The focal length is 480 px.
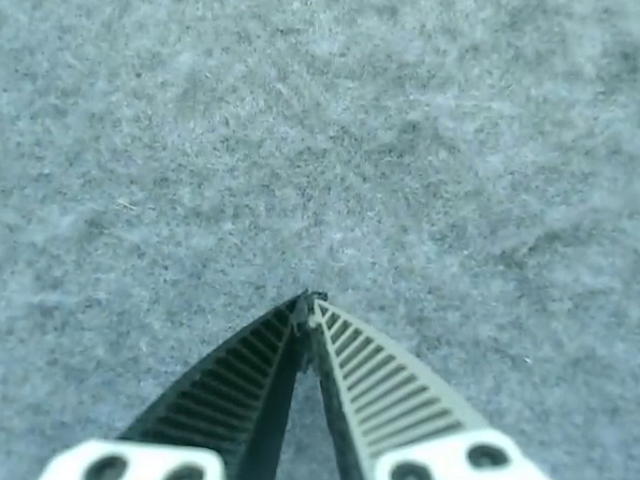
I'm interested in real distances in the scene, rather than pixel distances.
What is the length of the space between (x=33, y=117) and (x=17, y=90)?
1.0cm

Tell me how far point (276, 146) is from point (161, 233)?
0.136ft

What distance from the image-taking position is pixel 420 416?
0.087 meters

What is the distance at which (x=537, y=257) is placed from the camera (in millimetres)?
133

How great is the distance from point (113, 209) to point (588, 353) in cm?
13.9

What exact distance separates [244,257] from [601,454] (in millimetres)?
110

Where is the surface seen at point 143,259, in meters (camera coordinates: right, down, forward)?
(-0.051, 0.006, 0.140)

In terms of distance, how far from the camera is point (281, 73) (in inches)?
5.61

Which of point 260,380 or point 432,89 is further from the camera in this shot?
point 432,89

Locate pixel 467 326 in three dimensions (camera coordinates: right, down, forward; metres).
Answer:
(0.040, 0.024, 0.132)

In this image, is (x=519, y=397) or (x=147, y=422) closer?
(x=147, y=422)

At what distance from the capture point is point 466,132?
0.450 ft

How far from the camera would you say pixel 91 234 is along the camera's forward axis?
0.142m

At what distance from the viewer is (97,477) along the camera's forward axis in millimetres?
71

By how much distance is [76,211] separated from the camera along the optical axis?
0.143 metres

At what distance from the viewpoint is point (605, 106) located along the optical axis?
13.6 centimetres

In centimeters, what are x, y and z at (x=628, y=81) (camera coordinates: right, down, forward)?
(8.8, -4.5, 13.6)

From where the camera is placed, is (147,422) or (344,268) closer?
(147,422)

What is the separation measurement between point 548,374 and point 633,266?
37mm

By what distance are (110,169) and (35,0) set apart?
0.197ft

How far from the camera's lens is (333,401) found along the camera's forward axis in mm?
99
